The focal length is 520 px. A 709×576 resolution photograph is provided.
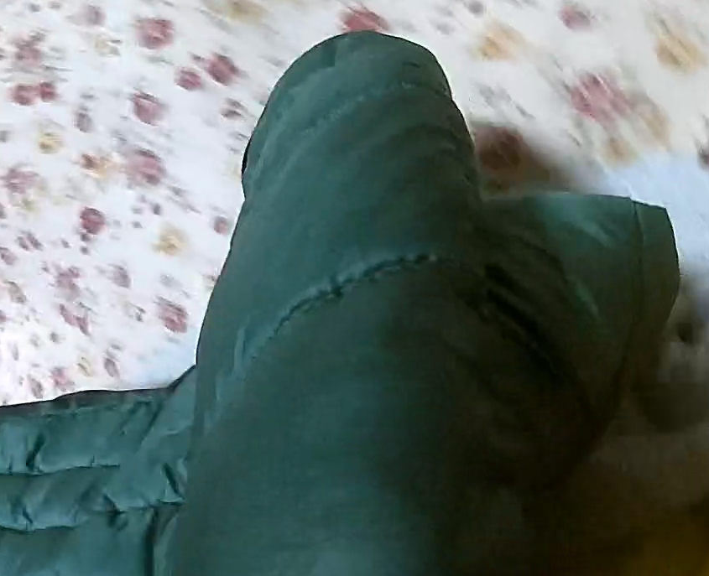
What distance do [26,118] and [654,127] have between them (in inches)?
17.70

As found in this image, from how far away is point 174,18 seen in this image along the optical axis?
1.000 feet

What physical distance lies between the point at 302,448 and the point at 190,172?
30.9 centimetres

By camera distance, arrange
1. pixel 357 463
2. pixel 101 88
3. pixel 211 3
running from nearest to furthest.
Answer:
pixel 357 463
pixel 211 3
pixel 101 88

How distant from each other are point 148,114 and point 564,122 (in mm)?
268

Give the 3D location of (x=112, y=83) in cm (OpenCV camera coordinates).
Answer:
(-16.9, -16.3, 33.5)

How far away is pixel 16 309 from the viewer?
1.608 ft

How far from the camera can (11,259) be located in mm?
452

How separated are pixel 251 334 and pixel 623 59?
248 millimetres

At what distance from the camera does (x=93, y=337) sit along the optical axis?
421mm

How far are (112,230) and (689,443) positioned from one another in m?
0.397

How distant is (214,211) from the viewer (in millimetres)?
343

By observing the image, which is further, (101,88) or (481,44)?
(101,88)

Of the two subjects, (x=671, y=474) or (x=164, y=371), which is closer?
(x=671, y=474)

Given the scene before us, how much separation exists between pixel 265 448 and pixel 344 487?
1.8 cm

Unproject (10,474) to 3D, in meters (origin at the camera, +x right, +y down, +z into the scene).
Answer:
(-0.224, 0.110, 0.266)

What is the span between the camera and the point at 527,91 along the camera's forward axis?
254mm

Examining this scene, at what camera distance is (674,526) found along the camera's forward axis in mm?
146

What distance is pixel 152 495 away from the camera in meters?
0.211

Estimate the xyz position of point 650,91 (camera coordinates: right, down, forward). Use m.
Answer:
(0.152, -0.112, 0.225)

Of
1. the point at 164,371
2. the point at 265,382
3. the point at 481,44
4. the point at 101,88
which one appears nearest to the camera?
the point at 265,382

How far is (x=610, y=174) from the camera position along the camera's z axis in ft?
0.784
